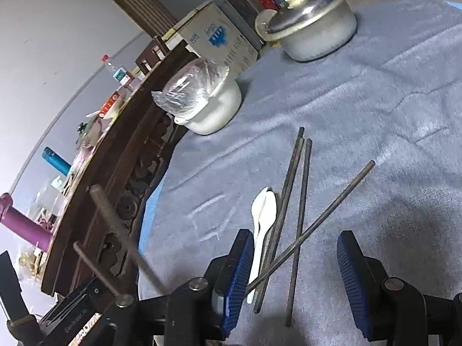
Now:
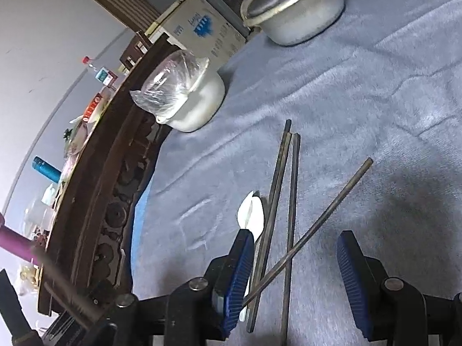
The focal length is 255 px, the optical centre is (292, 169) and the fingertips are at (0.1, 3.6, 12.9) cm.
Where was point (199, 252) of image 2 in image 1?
[211, 243]
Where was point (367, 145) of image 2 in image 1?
[370, 150]
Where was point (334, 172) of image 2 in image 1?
[341, 172]
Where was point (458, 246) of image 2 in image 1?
[446, 234]
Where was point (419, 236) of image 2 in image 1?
[413, 226]
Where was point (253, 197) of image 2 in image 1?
[267, 192]
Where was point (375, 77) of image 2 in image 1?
[380, 93]
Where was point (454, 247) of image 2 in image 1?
[443, 235]
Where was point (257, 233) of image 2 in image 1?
[268, 224]
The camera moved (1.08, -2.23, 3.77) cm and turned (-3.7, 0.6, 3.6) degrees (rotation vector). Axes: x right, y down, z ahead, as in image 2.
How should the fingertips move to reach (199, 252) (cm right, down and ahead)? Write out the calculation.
Match in image 1: (211, 243)
Lens distortion: too large to triangulate
Estimated depth: about 33.1 cm
Right of the camera: about -13.2 cm
Down from the camera: about 11.8 cm
Offset = (right, down, depth) - fingertips = (-13.2, 11.8, 33.1) - (0.1, 3.6, 12.9) = (-13.3, 8.2, 20.2) cm
Between the fingers? no
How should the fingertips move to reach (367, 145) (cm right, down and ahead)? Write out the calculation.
Match in image 1: (370, 150)
Lens distortion: small
Without the rotation = (370, 150) rotated by (3.7, -0.6, -3.6) degrees = (366, 129)
Disparity in y = 129 - 145 = -16 px
Pixels from centre = 129 - 169 = -40 px
Depth = (focal length * move down - pixels from centre * move ahead) / disparity = (255 * (-2.23) - (-40) * 3.77) / (-16) = (-568.65 - (-150.8)) / (-16) = -417.85 / (-16) = 26.1 cm
Right of the camera: about 7.9 cm
Down from the camera: about -2.6 cm
Offset = (right, down, depth) - fingertips = (7.9, -2.6, 26.1) - (0.1, 3.6, 12.9) = (7.8, -6.2, 13.2) cm
Between the fingers? no
